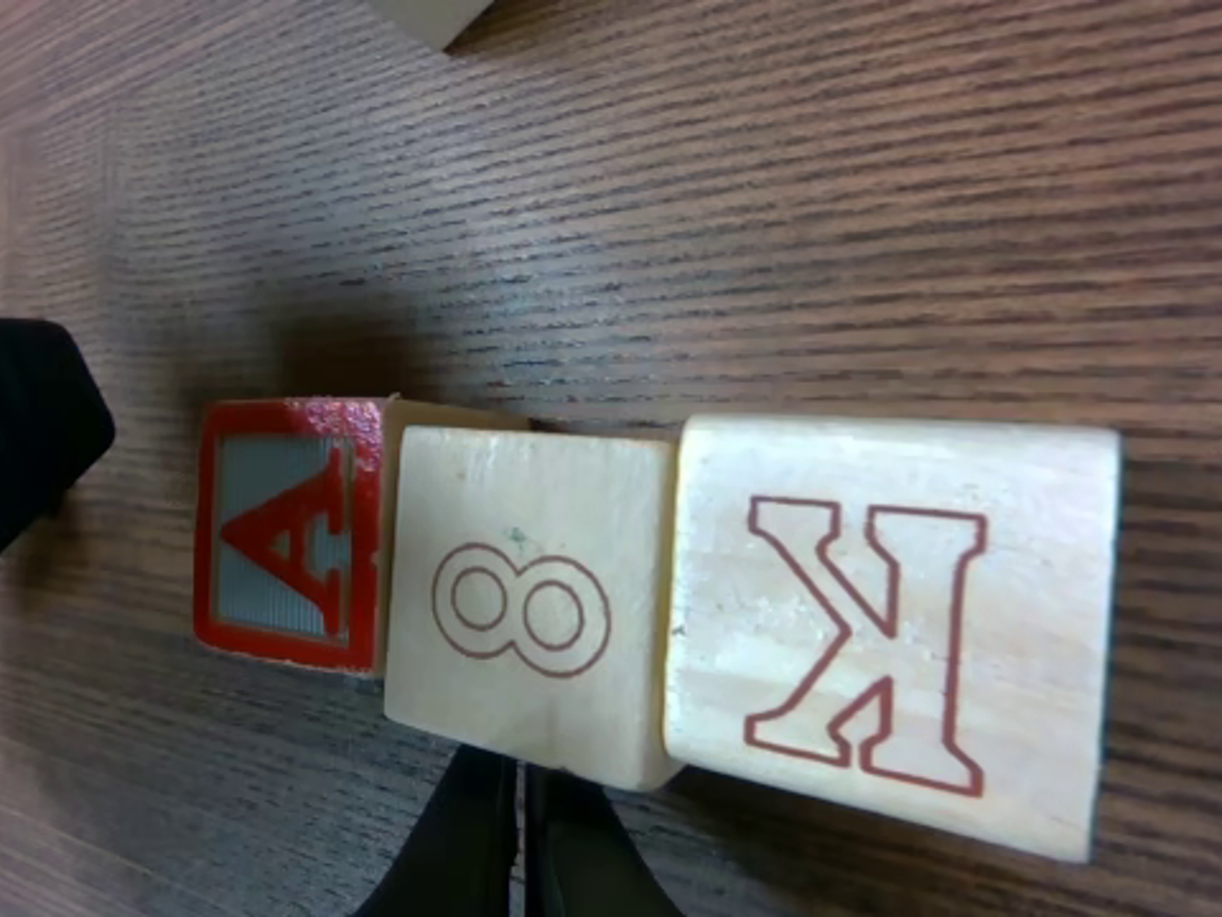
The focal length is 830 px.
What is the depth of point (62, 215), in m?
0.17
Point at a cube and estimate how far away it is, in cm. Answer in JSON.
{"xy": [897, 543], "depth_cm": 5.9}
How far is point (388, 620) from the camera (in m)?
0.09
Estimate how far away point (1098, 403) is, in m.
0.08
